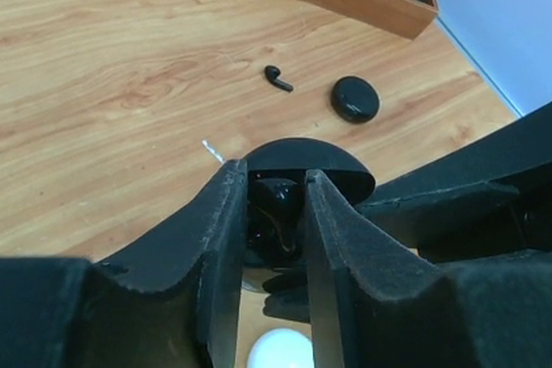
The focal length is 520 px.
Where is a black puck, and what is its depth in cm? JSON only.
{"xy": [354, 97], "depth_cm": 48.7}
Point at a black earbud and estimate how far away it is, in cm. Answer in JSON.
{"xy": [272, 71], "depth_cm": 47.4}
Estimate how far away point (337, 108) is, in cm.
48.5
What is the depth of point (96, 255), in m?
0.329
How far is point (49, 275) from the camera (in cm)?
3.5
